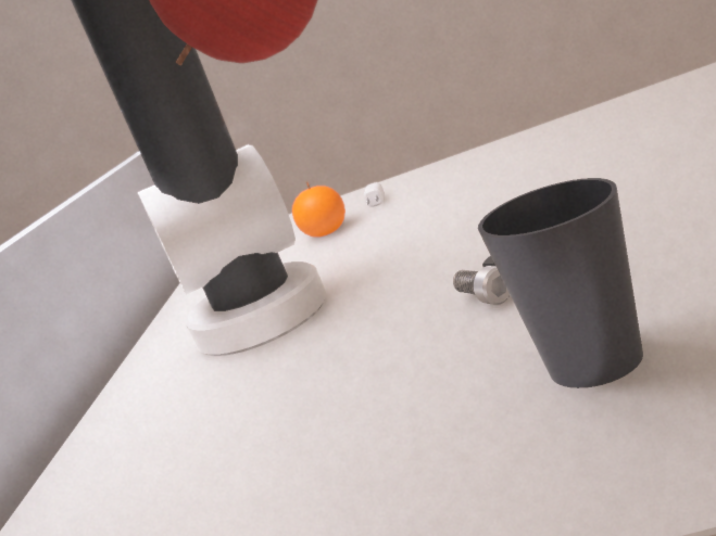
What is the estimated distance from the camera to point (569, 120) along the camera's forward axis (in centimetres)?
119.3

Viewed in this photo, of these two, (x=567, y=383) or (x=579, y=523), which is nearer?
(x=579, y=523)

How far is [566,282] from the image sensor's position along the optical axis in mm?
499

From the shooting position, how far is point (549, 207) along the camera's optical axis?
0.56 m

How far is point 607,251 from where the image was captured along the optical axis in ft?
1.63

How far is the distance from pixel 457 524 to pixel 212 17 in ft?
0.94

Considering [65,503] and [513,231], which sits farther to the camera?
[65,503]

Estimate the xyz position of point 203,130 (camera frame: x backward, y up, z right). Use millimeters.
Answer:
(-772, 125, -140)

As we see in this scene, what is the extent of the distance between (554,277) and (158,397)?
0.43 meters

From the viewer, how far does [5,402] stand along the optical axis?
2.478ft

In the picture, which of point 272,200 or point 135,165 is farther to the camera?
point 135,165

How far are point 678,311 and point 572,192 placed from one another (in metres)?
0.11

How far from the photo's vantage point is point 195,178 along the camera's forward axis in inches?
30.75

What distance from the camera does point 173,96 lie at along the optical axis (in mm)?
747

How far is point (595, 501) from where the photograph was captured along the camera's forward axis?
430 mm

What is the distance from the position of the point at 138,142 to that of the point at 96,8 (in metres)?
0.12

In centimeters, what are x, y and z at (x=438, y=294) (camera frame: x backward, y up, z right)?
(-76.9, -2.4, 7.2)
